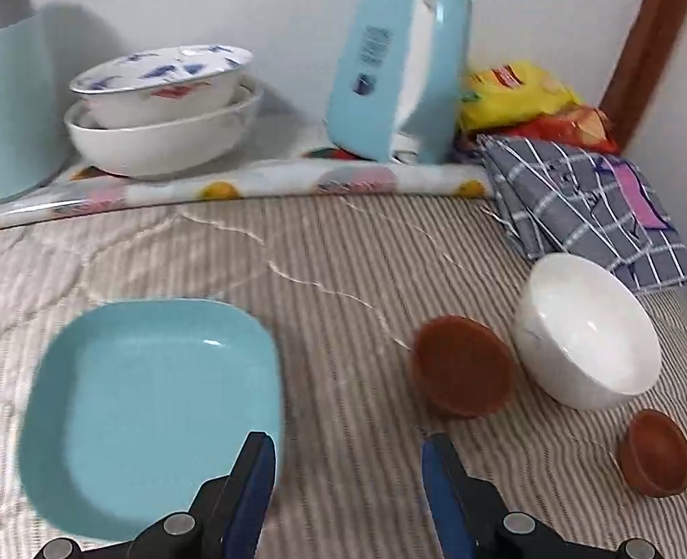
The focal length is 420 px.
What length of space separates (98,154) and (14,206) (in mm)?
108

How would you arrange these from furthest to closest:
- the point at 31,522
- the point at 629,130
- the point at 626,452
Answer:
the point at 629,130 > the point at 626,452 > the point at 31,522

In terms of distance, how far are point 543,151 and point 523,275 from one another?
0.493ft

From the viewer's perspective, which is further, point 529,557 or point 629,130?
point 629,130

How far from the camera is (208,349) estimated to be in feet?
0.788

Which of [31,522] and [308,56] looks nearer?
[31,522]

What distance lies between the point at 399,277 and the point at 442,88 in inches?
6.58

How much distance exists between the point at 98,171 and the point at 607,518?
54.9 centimetres

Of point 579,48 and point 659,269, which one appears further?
point 579,48

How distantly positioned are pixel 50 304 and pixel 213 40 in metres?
0.352

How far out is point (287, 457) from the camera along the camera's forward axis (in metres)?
0.220

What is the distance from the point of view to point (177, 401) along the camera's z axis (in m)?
0.220

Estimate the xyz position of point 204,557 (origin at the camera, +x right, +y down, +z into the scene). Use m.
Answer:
(-0.027, 0.052, 0.064)

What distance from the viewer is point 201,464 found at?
201mm

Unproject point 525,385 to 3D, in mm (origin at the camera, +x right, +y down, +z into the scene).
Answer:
(134, 75, 281)

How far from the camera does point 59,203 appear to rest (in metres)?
0.318

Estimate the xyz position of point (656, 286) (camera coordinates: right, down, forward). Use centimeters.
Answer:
(36.4, -0.6, 39.2)

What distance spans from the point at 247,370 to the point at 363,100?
297mm

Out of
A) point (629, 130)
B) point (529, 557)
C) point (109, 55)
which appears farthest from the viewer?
point (629, 130)

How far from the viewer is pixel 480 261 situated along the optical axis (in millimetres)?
366

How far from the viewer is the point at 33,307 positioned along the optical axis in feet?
0.856

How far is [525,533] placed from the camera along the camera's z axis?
2.59 inches

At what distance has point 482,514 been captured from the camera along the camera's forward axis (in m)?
0.074
